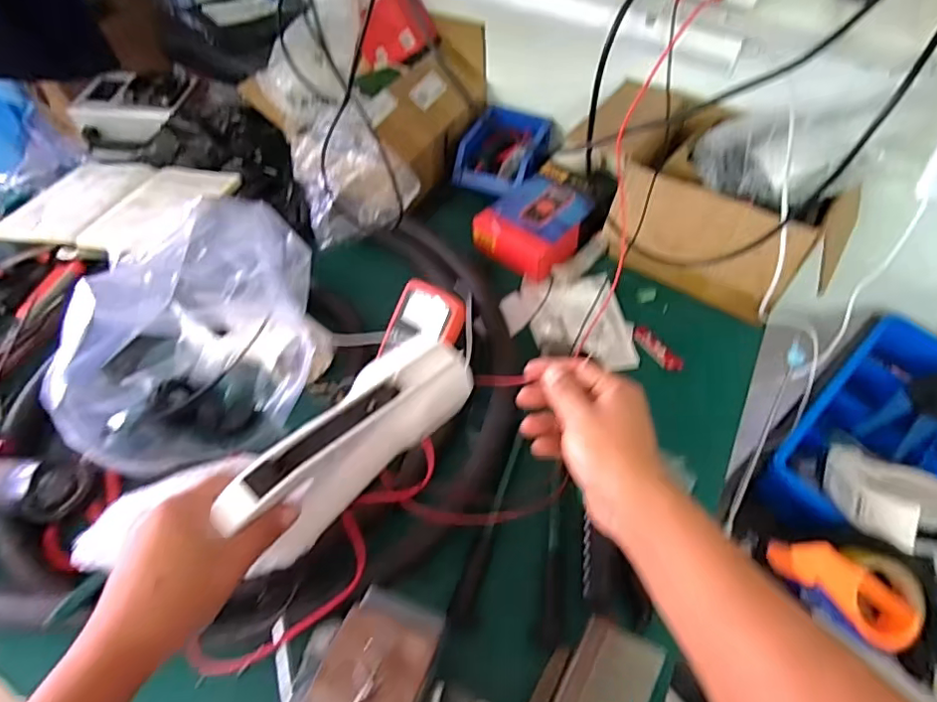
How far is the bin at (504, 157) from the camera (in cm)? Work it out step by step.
Endpoints: (461, 137), (544, 163)
Actual size ≈ 15.1 cm
Size in the image = √((544 − 461)² + (163 − 137)²) = 87 px
Focal length ≈ 560 px
Distance from the camera = focal length × actual size / size in the image = 560 × 15.1 / 87 = 97.2 cm
